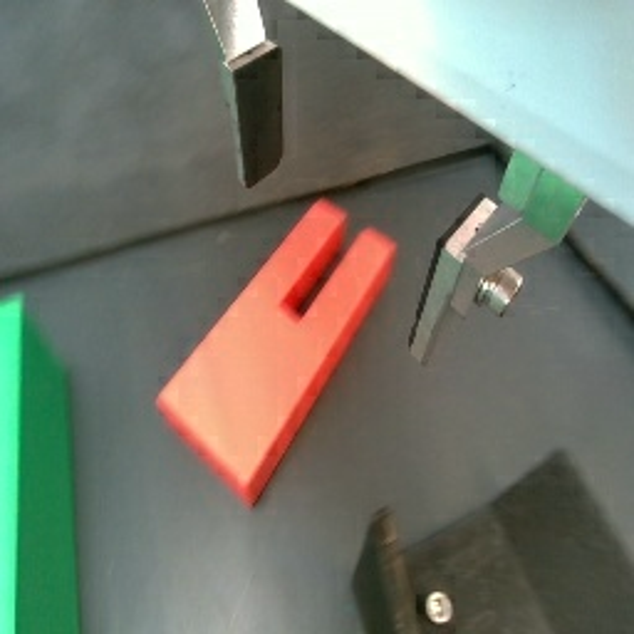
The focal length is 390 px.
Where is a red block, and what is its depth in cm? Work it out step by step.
Position in the image: (243, 395)
Endpoints: (204, 453), (345, 220)
Size in the image = sqrt((345 - 204)**2 + (453 - 220)**2) = 272 px
Actual size ~ 15.3 cm
Depth = focal length * actual size / size in the image = 390 * 15.3 / 272 = 21.9 cm
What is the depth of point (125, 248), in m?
0.29
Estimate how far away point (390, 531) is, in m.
0.13
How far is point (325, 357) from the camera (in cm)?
21.6
